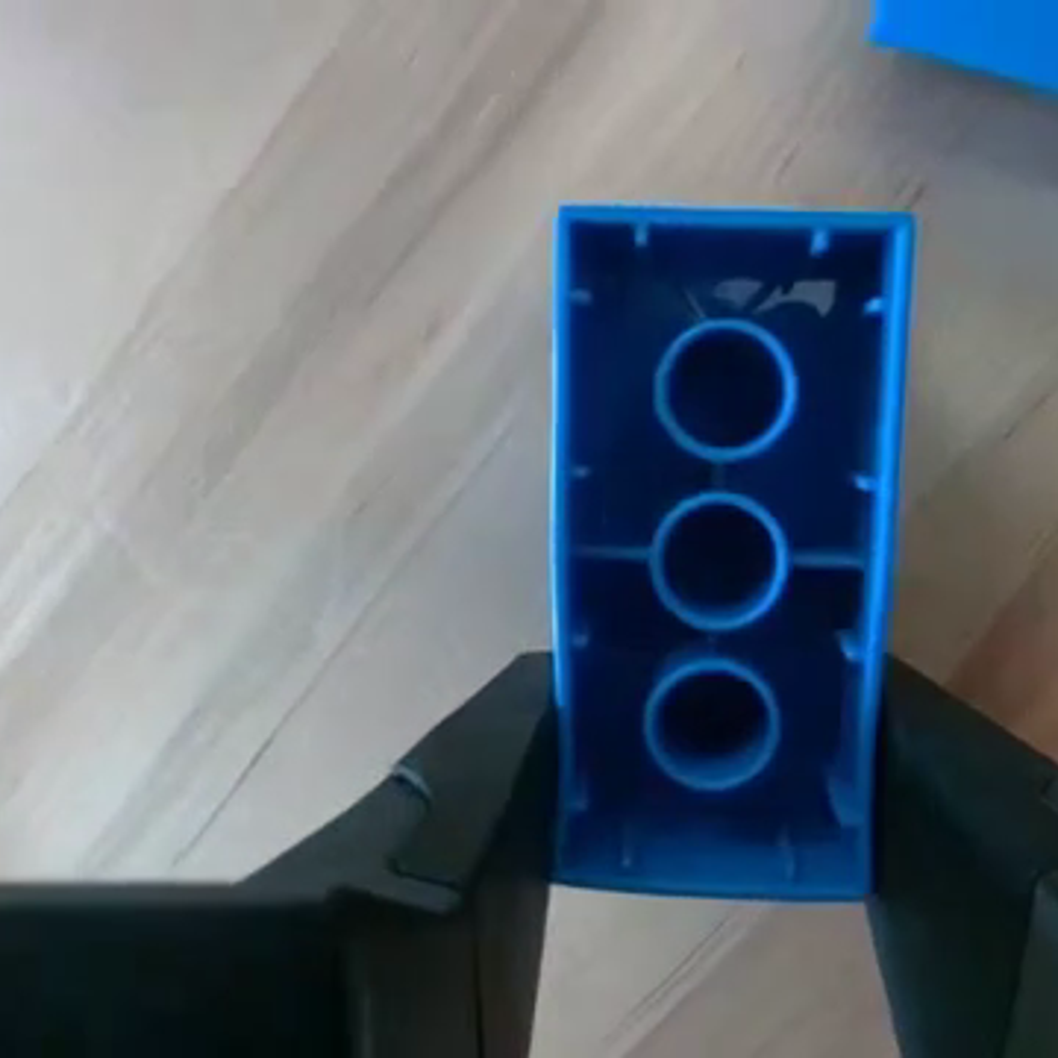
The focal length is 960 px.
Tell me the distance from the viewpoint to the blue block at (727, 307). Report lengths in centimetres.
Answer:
I'd estimate 9.1 centimetres.
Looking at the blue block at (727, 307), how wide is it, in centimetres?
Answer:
About 3.1 centimetres across.
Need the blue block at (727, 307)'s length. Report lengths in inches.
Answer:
Maybe 2.5 inches.
